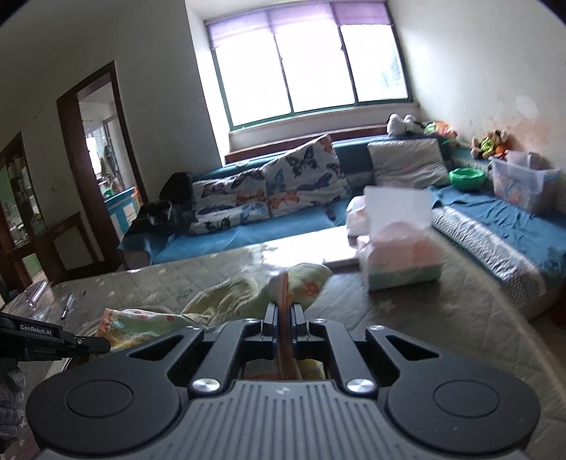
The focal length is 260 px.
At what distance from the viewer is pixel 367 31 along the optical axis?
80.87 inches

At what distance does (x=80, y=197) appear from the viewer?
211.4 cm

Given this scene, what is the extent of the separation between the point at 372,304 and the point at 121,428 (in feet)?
1.128

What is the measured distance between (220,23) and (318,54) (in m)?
1.132

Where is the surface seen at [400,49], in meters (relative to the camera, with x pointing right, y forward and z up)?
(1.313, 2.103, 2.175)

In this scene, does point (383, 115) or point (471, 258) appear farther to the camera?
point (383, 115)

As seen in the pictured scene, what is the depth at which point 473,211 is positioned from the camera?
1126 millimetres

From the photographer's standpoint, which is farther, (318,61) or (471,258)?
(318,61)

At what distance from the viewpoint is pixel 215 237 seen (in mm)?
1615

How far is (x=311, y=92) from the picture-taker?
2.426m

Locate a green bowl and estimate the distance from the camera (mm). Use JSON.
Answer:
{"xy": [467, 179], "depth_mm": 1330}

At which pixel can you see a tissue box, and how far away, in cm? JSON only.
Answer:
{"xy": [402, 258], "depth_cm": 33.6}

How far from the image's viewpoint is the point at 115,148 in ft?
11.461

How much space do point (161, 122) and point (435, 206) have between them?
2126mm

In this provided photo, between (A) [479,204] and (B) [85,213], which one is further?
(B) [85,213]

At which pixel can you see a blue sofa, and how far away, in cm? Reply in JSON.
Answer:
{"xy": [247, 237], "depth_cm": 151.7}

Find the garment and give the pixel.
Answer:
(219, 304)

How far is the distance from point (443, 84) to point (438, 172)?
977 mm

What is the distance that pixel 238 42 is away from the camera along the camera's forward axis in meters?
2.161

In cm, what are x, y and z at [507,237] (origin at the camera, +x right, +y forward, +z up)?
(98.9, 84.4, 3.5)

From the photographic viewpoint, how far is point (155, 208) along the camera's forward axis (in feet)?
5.093
